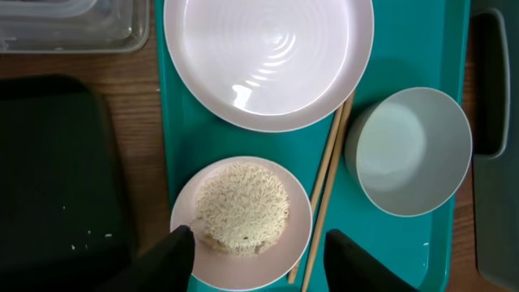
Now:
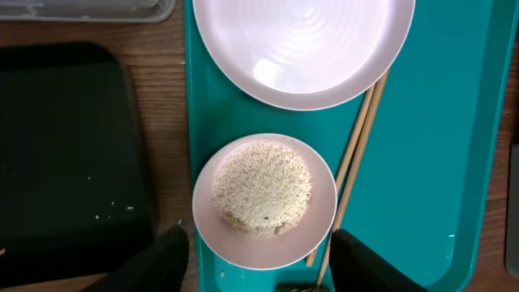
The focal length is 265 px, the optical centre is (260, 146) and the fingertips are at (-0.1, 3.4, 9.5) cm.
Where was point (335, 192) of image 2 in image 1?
[310, 209]
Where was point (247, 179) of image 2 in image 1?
[225, 201]
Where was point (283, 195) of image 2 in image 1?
[261, 214]
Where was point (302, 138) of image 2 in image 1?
[276, 159]
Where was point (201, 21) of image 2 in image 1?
[173, 49]
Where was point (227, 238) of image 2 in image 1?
[207, 260]
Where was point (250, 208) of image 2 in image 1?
[229, 229]
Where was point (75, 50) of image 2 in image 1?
[48, 83]
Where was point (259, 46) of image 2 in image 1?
[232, 72]
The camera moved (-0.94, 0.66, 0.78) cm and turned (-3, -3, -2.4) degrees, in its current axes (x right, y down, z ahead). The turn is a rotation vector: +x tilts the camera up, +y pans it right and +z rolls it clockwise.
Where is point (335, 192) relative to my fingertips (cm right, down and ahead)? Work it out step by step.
In image 1: (310, 209)
Lens distortion: small
Corrected for the turn = (310, 209) rotated by (3, 3, 2.4) degrees = (321, 197)
Disparity in x = 321 - 335 = -14 px
Pixels from centre = 321 - 260 = 61 px
Depth = (focal length * move right - pixels from centre * move ahead) / disparity = (265 * (-0.94) - 61 * 0.78) / (-14) = (-249.1 - 47.58) / (-14) = -296.68 / (-14) = 21.2 cm
Right of the camera = (x - centre x) * depth / focal length = (335 - 260) * 21.2 / 265 = 6.0 cm
Down from the camera = (y - centre y) * depth / focal length = (192 - 146) * 21.2 / 265 = 3.7 cm
Offset = (right, down, depth) - fingertips = (6.0, 3.7, 21.2) - (-0.1, 3.4, 9.5) = (6.1, 0.3, 11.7) cm
Would the fingertips close on that exact spot? no
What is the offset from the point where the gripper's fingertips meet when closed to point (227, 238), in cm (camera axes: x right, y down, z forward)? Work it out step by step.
In image 1: (207, 260)
Lens distortion: small
Corrected for the turn = (207, 260) rotated by (3, 3, 2.4) degrees = (218, 241)
Disparity in x = 218 - 227 = -9 px, too small to triangulate
Depth ≈ 23.8 cm
Right of the camera = (x - centre x) * depth / focal length = (227 - 260) * 23.8 / 265 = -3.0 cm
Down from the camera = (y - centre y) * depth / focal length = (238 - 146) * 23.8 / 265 = 8.3 cm
Offset = (right, down, depth) - fingertips = (-3.0, 8.3, 23.8) - (-0.1, 3.4, 9.5) = (-2.9, 4.9, 14.3) cm
Would the fingertips close on that exact spot? no
